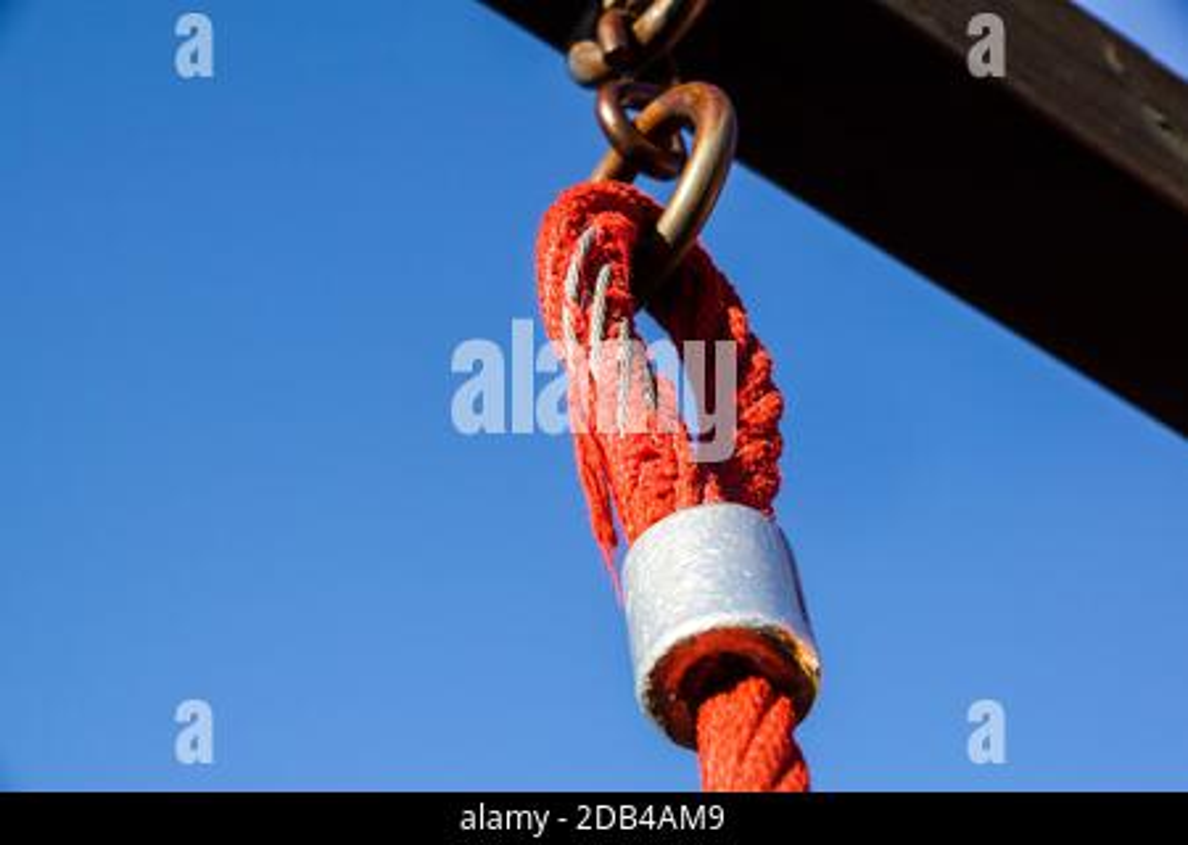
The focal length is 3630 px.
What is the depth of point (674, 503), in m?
0.593
